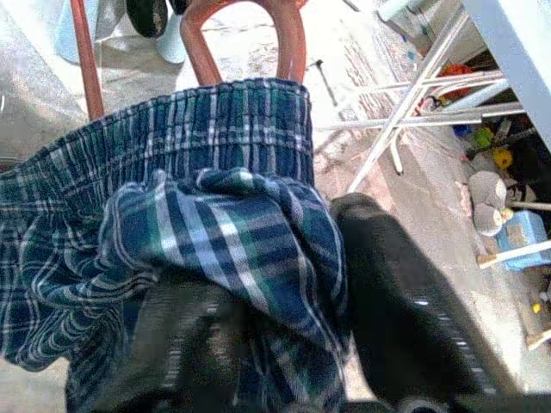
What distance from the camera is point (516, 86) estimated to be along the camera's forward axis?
1.897 feet

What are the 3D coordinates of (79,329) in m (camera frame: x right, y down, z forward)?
(-0.065, 0.043, 0.117)

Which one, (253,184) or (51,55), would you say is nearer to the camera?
(253,184)

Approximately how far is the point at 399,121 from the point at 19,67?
94.9 cm

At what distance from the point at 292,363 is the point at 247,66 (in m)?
1.271

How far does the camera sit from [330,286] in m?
0.068

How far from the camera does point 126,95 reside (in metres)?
0.940

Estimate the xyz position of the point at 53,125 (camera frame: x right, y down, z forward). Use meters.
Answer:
(-0.518, -0.180, 0.824)

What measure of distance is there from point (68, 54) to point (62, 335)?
963 millimetres

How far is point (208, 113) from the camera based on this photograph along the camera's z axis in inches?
3.75

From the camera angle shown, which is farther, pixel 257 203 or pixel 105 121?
pixel 105 121

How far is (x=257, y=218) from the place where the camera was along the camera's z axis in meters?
0.065

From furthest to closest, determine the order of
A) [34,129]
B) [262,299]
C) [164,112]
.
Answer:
1. [34,129]
2. [164,112]
3. [262,299]

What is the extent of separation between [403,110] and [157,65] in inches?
27.55

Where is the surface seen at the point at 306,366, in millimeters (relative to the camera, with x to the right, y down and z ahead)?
(6, 32, 67)

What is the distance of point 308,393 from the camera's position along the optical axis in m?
0.067

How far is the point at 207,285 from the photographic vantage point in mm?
61

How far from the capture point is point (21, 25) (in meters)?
0.849

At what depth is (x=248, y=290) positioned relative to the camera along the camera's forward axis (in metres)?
0.062

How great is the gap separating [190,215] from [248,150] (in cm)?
3.2

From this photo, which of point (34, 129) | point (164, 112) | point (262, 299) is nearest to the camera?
point (262, 299)

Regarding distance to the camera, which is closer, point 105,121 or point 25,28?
point 105,121
